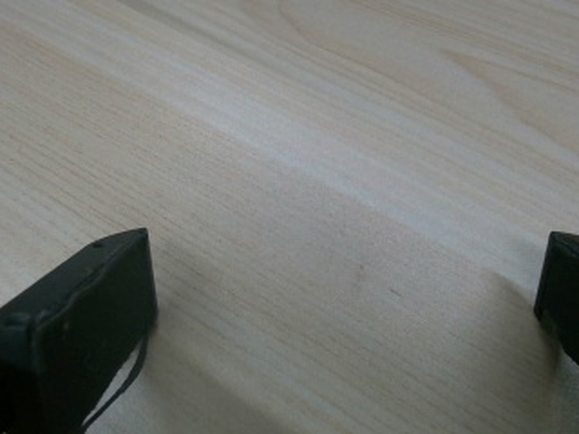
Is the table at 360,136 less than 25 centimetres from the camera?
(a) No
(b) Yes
b
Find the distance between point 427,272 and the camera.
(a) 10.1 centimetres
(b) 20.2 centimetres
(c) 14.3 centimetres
a
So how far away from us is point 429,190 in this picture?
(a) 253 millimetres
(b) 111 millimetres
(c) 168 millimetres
b
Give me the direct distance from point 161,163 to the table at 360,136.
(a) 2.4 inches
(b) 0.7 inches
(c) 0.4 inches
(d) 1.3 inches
a
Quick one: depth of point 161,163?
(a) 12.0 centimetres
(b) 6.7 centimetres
a
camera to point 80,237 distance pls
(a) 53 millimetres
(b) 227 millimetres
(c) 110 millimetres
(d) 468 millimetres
c
